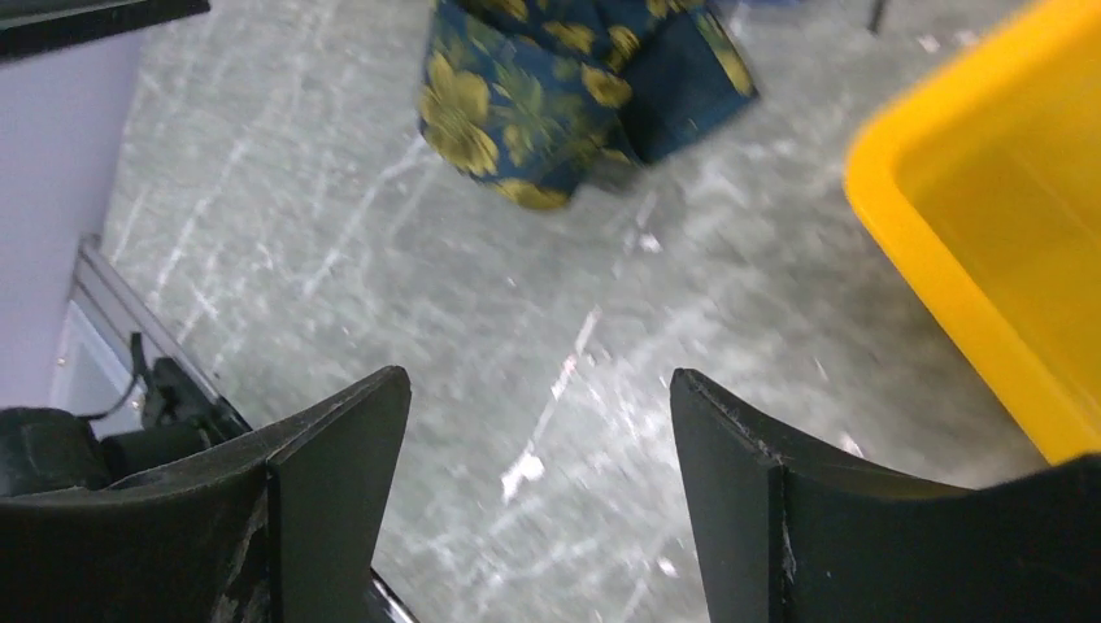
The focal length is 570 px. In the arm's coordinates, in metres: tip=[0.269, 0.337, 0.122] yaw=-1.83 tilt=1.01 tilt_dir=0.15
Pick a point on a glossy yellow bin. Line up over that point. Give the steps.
Glossy yellow bin: at (973, 184)
Where the gripper would land: (687, 356)
Offset right in the image ≈ 0.101 m
Offset up in the image ≈ 0.061 m
Image right, in the arm's axes = (cos(yaw), sin(yaw)) = (cos(-1.83), sin(-1.83)) = (-0.256, -0.967)
Image up, in the arm's axes = (-sin(yaw), cos(yaw)) = (0.967, -0.256)
Move = offset right × image right + offset up × image up = 0.101 × (-0.256, -0.967) + 0.061 × (0.967, -0.256) = (0.033, -0.113) m
New position = tip + move = (0.269, 0.337) + (0.033, -0.113) = (0.302, 0.224) m
Length of the move = √(0.033² + (-0.113)²) = 0.118 m
Lined up before moving (within 0.02 m)? 0.118 ≥ 0.02, so no
